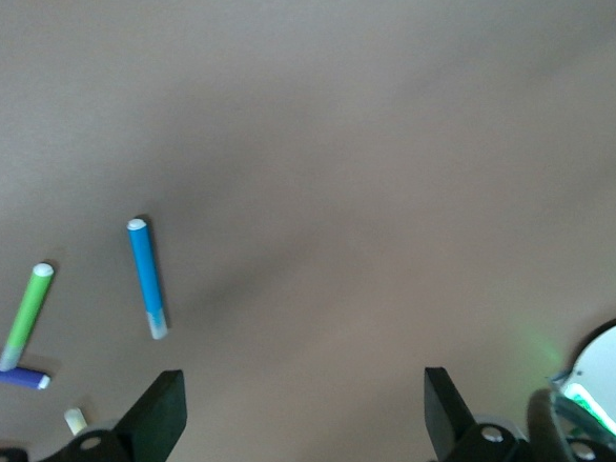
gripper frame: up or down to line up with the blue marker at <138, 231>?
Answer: The gripper should go up.
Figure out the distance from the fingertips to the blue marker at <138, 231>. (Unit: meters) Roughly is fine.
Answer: About 0.26 m from the blue marker at <138, 231>.
